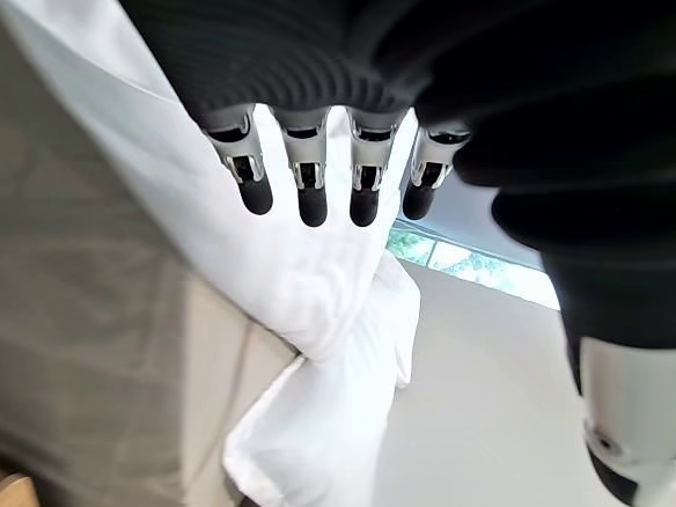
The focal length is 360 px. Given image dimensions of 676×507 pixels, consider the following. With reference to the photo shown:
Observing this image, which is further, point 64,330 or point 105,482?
point 105,482

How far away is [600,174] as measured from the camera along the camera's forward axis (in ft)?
0.17

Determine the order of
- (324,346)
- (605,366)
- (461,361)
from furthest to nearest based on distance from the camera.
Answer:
1. (461,361)
2. (324,346)
3. (605,366)

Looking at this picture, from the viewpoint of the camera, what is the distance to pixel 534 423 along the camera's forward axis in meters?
0.83

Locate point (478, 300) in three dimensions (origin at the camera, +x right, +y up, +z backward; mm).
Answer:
(451, -152, -1161)

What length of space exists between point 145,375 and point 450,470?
0.66 meters

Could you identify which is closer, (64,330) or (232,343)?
(64,330)

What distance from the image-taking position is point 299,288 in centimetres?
39.8

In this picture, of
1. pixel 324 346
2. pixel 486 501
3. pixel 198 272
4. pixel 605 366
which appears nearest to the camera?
pixel 605 366

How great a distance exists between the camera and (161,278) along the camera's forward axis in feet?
1.01

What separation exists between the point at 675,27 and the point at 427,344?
102.1 centimetres

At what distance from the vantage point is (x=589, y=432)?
0.08 meters

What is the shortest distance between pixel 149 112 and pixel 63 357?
277 millimetres

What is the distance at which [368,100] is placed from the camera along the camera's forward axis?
0.08 metres

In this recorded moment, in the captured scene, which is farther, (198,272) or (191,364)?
(191,364)

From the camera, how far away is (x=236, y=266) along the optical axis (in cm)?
31.5

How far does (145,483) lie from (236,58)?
499mm

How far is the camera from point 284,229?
0.34m

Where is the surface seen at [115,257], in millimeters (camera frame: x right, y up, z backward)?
(-187, -4, -303)

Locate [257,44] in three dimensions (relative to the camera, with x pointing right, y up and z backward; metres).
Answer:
(-0.014, 0.035, -0.064)

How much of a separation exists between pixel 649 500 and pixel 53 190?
1.230 feet

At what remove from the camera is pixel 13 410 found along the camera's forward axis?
0.38 meters

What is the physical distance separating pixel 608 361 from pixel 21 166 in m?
0.37
